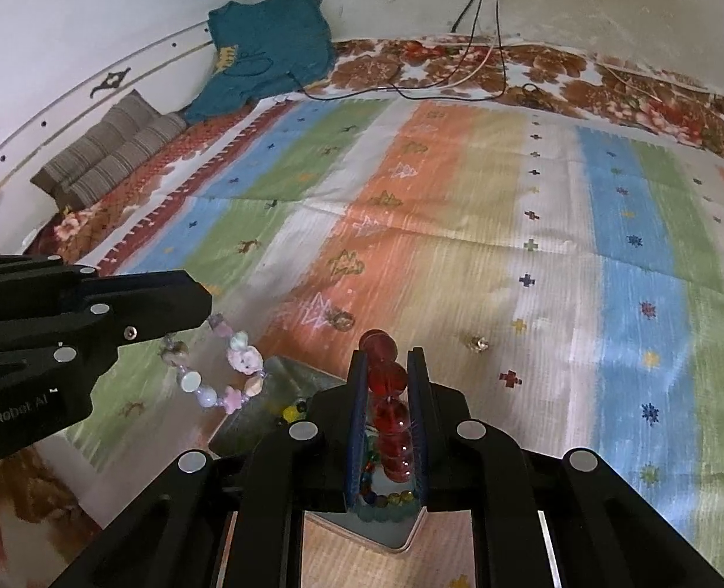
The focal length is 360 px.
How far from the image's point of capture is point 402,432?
0.123 meters

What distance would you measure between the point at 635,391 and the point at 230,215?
1.736 feet

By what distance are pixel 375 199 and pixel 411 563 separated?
0.408m

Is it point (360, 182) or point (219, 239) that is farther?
point (360, 182)

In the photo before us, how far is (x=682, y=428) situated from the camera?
8.08 inches

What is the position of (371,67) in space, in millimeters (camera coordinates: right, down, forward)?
(14, -588, 813)

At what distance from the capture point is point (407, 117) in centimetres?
61.4

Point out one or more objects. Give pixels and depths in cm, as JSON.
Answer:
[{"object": "floral sheet", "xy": [659, 108], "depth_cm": 54.3}]

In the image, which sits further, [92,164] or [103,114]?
[103,114]

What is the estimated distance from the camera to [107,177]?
2.046 ft

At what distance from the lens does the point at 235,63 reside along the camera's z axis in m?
0.828

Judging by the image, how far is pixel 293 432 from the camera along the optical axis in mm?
80

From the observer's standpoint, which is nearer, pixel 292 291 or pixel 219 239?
pixel 292 291

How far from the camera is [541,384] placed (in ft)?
0.877

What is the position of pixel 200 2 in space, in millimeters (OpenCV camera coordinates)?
(-573, -953, 824)

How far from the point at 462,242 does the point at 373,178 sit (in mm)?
179

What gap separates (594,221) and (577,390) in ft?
0.781

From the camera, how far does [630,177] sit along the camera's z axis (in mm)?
432
